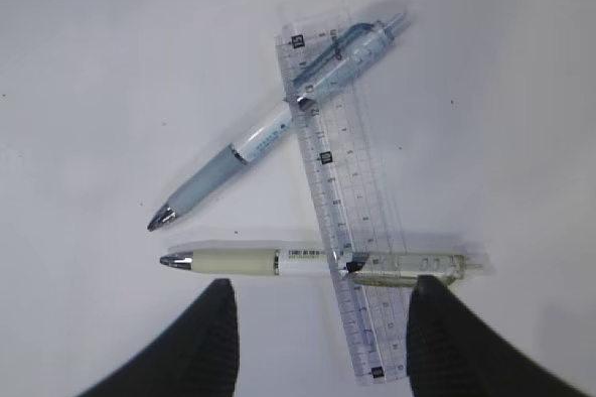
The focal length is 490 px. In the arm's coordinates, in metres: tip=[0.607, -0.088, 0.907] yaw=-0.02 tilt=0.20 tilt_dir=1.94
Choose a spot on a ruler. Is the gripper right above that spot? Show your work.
Ruler: pixel (343, 168)
Spot straight below the gripper: (332, 186)
Gap right in the picture ~ 0.005 m
Gap up in the picture ~ 0.009 m
Picture right, in the arm's axes = (cos(yaw), sin(yaw)) = (cos(-0.02), sin(-0.02)) = (1.000, -0.020)
Picture up, in the arm's axes = (-sin(yaw), cos(yaw)) = (0.020, 1.000)
Move = gap right * picture right + gap up * picture up = 0.005 * (1.000, -0.020) + 0.009 * (0.020, 1.000) = (0.005, 0.009) m
Target = tip + move = (0.607, -0.088) + (0.005, 0.009) = (0.612, -0.079) m
Distance to move = sqrt(0.005**2 + 0.009**2) = 0.010 m
Lined up (within 0.02 m)? 0.010 < 0.02, so yes
